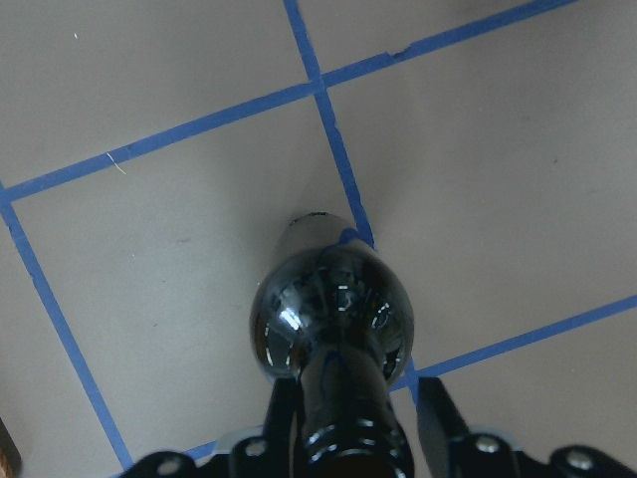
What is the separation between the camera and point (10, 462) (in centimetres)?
36.6

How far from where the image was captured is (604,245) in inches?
14.26

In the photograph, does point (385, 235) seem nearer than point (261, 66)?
No

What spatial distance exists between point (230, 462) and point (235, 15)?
11.70 inches

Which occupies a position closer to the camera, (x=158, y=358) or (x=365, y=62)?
(x=365, y=62)

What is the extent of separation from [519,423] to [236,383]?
238mm

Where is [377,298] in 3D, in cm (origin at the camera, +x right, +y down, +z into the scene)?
(2.4, 2.4, 19.5)

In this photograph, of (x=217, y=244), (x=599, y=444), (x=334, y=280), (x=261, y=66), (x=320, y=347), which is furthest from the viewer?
(x=599, y=444)

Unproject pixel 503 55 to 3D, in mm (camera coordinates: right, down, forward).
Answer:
(131, -134, 332)

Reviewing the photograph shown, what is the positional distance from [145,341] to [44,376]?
0.277 feet

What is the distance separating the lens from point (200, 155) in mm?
333

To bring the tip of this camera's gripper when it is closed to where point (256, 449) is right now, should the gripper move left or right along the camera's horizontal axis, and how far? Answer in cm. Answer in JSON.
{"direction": "left", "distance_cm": 2.8}

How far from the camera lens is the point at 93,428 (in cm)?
36.7

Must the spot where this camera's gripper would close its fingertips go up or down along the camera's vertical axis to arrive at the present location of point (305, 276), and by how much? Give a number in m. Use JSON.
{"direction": "up", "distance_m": 0.042}

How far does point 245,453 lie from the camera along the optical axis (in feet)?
0.350

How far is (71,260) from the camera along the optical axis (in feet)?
1.121

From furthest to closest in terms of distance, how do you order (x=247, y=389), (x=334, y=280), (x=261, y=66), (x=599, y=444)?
1. (x=599, y=444)
2. (x=247, y=389)
3. (x=261, y=66)
4. (x=334, y=280)

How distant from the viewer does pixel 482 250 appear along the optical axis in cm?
35.8

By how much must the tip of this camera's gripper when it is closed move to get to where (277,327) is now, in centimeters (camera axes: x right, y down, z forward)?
(-3.1, -2.1, 3.5)

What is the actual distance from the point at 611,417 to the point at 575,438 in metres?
0.035

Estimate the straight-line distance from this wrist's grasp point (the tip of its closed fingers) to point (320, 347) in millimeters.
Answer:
25

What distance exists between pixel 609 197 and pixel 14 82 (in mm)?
442

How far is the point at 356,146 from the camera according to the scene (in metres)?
0.338

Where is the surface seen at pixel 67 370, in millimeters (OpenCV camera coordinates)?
(-197, 101, 357)

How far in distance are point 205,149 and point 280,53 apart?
0.086m

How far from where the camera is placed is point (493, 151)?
0.344m
